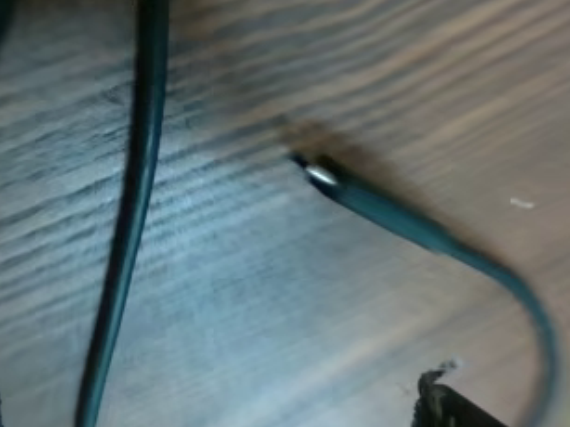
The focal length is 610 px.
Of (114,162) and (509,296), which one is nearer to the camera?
(114,162)

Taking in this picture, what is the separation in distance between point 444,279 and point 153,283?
0.073 m

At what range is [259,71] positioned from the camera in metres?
0.106

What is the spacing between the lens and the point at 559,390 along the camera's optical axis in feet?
0.663

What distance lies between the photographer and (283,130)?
0.375 feet

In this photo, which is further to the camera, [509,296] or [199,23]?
[509,296]

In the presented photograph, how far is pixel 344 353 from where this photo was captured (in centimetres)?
15.5

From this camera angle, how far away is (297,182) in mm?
122

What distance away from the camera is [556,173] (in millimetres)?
147

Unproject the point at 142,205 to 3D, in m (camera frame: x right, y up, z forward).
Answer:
(-0.027, 0.002, 0.111)

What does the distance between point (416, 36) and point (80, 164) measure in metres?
0.066

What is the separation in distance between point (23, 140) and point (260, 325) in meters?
0.069

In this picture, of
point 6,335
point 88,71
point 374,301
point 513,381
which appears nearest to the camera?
point 88,71

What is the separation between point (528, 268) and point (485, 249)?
0.017m

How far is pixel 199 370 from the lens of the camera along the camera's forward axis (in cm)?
14.1

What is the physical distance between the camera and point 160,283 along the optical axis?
12.3 cm

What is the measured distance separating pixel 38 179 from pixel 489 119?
0.091 meters

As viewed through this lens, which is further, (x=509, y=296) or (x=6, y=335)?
(x=509, y=296)

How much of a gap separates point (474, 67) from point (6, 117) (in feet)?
0.289

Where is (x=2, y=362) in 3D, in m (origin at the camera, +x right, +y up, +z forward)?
(-0.058, -0.031, 0.119)

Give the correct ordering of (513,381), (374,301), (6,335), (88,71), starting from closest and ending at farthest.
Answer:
(88,71) < (6,335) < (374,301) < (513,381)

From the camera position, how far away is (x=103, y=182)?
0.106 metres

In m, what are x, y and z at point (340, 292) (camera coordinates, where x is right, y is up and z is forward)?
(0.012, -0.018, 0.143)
